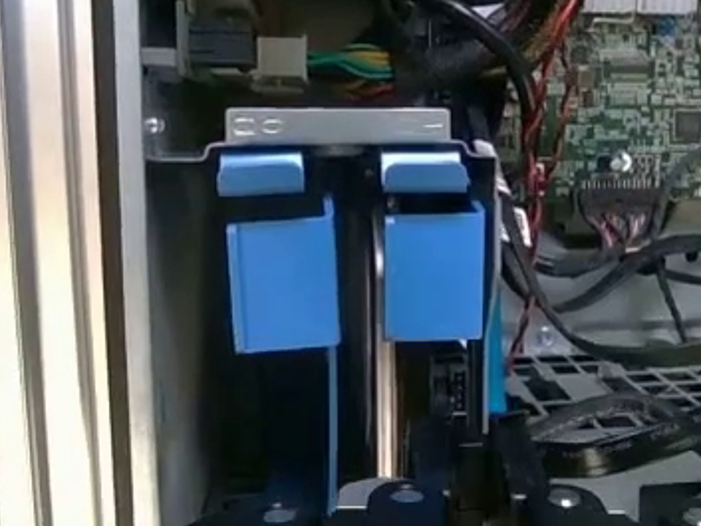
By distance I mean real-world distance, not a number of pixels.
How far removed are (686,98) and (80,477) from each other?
0.28 meters

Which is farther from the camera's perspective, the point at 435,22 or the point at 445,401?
the point at 435,22

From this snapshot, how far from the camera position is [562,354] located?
309 millimetres

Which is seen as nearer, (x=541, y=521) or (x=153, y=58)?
(x=541, y=521)

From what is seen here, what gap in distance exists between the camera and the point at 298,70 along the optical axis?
20.3 centimetres

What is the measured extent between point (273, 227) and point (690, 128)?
0.680 ft

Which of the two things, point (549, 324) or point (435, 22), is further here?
point (549, 324)

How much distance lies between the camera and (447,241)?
157 millimetres

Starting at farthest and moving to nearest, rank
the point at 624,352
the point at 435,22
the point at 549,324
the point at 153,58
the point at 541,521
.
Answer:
the point at 549,324, the point at 624,352, the point at 435,22, the point at 153,58, the point at 541,521

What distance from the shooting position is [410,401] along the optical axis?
0.557 feet

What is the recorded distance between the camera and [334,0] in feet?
0.91

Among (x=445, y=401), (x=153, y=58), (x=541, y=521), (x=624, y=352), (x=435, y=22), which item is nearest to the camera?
(x=541, y=521)

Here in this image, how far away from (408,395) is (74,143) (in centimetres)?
19.1

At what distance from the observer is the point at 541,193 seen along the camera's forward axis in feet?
0.94

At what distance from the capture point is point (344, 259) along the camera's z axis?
0.17 metres

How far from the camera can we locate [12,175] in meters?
0.30

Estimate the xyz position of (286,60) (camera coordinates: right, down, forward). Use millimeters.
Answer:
(-16, -52, 201)

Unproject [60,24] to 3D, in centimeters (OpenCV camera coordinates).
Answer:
(-10.8, -8.9, 29.5)

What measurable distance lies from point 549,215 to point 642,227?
0.123 feet

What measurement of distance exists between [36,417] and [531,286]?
0.643 ft

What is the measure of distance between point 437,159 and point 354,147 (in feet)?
0.06

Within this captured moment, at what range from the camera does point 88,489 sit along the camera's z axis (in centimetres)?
32.2

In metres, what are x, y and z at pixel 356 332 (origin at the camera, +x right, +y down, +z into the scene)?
(0.002, 0.015, 0.172)
